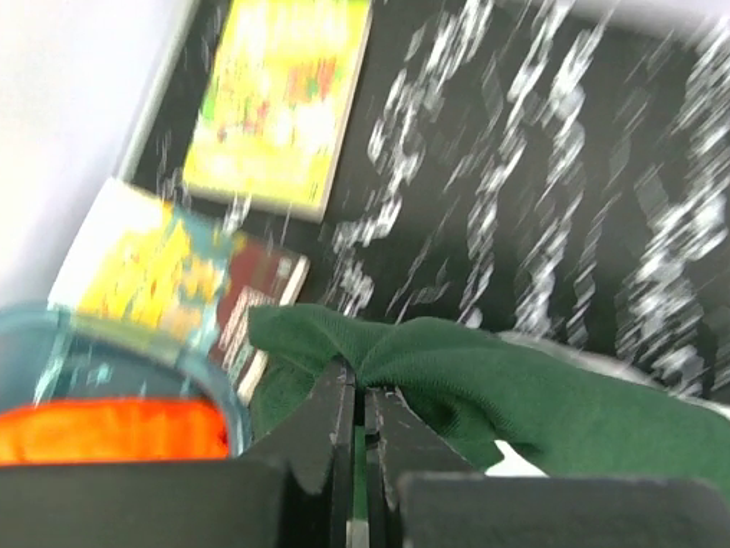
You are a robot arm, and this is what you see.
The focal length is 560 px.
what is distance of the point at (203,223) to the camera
49.8 centimetres
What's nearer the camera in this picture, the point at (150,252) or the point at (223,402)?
the point at (223,402)
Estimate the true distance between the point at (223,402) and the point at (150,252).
16.4 centimetres
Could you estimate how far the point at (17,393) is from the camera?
48.2 centimetres
